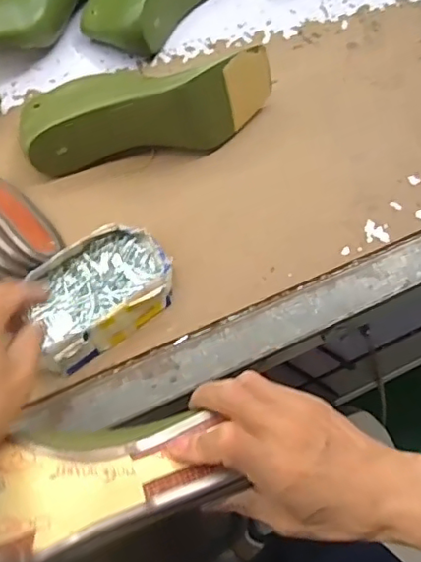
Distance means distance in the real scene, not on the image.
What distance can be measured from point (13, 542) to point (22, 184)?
1.031 feet

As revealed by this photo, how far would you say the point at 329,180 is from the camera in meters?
0.512

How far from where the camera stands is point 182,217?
0.494m

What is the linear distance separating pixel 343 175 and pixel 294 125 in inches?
2.79

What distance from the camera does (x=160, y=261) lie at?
459 mm

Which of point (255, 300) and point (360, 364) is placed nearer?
point (255, 300)

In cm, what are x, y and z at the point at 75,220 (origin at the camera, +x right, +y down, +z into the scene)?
(-11.7, -5.2, 49.5)

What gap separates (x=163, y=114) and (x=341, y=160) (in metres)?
0.168

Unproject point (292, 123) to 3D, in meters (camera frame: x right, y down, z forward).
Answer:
(0.078, -0.149, 0.544)

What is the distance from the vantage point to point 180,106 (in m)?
0.482

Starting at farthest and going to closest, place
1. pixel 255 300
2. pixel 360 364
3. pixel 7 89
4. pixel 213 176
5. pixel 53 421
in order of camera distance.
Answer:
pixel 360 364, pixel 7 89, pixel 213 176, pixel 255 300, pixel 53 421

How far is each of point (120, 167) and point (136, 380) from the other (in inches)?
8.00

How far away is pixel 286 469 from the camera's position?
31.8cm

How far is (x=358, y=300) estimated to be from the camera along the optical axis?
0.454 metres

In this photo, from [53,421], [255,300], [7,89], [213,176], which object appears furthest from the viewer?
[7,89]

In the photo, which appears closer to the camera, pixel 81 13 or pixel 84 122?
pixel 84 122

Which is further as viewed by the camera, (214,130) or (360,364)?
(360,364)

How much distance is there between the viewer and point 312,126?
1.779 feet

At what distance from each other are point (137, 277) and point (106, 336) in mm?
59

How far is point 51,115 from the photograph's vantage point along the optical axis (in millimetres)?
491

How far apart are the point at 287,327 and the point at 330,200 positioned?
131 mm

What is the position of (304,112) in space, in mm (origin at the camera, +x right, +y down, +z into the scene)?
(90, -161, 550)

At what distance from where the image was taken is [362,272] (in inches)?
18.43
